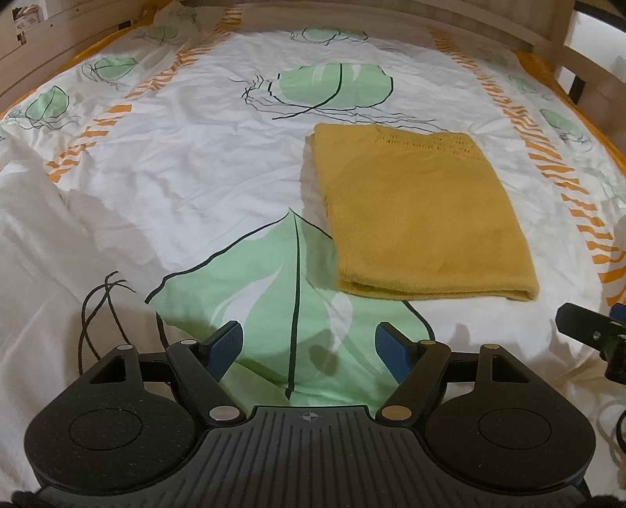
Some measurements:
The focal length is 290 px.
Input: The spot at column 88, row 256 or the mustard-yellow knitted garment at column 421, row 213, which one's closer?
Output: the spot at column 88, row 256
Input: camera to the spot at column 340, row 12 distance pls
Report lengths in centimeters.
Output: 81.3 cm
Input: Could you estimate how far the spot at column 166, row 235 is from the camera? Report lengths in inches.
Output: 9.4 in
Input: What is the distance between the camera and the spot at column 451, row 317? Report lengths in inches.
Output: 7.6 in
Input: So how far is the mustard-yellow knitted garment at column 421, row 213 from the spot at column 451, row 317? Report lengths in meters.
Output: 0.087 m
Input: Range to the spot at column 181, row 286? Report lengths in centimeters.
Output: 21.2 cm
